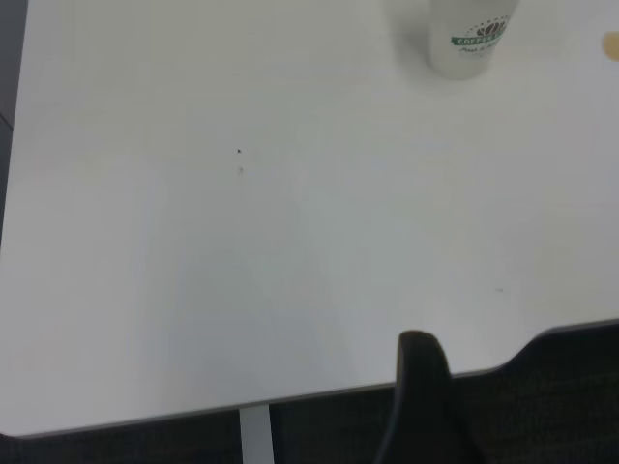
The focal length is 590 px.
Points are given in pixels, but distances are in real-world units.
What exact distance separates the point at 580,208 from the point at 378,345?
0.215 meters

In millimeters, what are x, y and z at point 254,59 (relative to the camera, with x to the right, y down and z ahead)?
(-63, -185, 611)

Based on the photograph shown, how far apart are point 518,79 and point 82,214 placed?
0.431 m

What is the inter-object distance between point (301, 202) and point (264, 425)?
95.0cm

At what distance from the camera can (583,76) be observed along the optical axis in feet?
1.895

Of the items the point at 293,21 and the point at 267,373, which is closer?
the point at 267,373

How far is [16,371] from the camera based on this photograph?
1.571 feet

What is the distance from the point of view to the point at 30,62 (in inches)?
24.61

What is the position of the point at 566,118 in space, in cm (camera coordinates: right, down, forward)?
(23.3, -11.3, 55.7)

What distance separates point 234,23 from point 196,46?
1.92 inches

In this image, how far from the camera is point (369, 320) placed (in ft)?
1.576

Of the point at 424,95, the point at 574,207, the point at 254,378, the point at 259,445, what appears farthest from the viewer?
the point at 259,445

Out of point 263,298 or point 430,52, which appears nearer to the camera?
point 263,298

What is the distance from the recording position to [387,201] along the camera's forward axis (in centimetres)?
52.9

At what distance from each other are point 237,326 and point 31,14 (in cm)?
43.9

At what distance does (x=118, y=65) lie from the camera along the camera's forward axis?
616 mm

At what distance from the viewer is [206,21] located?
2.090 ft

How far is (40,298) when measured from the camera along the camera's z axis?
1.660ft

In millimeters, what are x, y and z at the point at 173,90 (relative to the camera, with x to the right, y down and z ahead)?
(-143, -150, 598)

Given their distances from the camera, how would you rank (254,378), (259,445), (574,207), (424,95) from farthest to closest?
(259,445) → (424,95) → (574,207) → (254,378)

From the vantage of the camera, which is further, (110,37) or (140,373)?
(110,37)

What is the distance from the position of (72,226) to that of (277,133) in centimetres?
20.5

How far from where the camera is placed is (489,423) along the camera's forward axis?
4.394 ft
